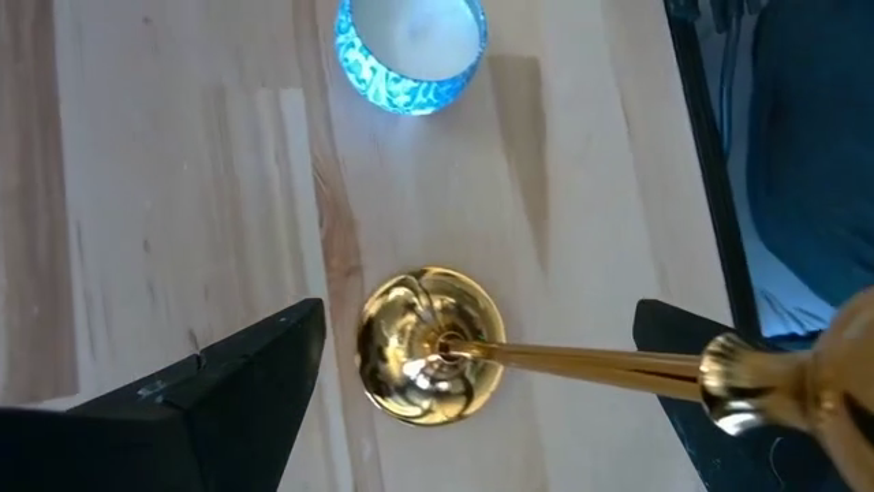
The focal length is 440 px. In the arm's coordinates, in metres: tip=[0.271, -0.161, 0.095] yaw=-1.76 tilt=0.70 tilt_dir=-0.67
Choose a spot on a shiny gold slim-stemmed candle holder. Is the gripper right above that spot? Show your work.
Shiny gold slim-stemmed candle holder: pixel (430, 346)
Going straight down, the gripper lands at: (397, 343)
Gap right in the image ≈ 0.014 m
Gap up in the image ≈ -0.001 m
Image right, in the arm's axes = (cos(yaw), sin(yaw)) = (cos(-1.76), sin(-1.76)) = (-0.188, -0.982)
Image up, in the arm's axes = (-sin(yaw), cos(yaw)) = (0.982, -0.188)
Move = gap right × image right + gap up × image up = 0.014 × (-0.188, -0.982) + (-0.001) × (0.982, -0.188) = (-0.004, -0.014) m
New position = tip + move = (0.271, -0.161) + (-0.004, -0.014) = (0.267, -0.175) m
Length of the move = √((-0.004)² + (-0.014)²) = 0.015 m
Lined up (within 0.02 m)? 0.015 < 0.02, so yes
